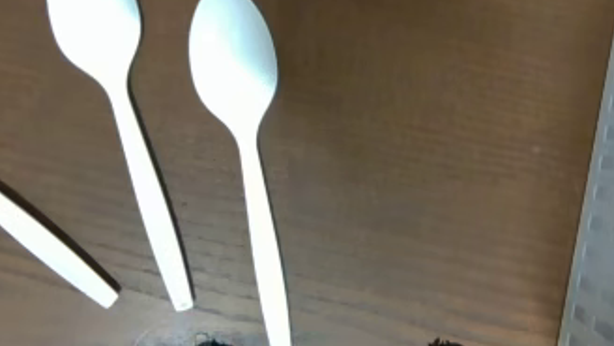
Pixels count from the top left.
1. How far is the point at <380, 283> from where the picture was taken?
27.9cm
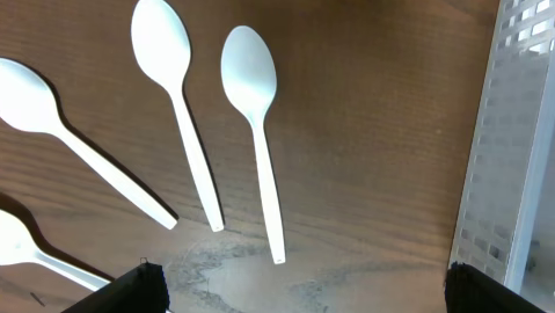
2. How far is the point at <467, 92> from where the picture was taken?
26.9cm
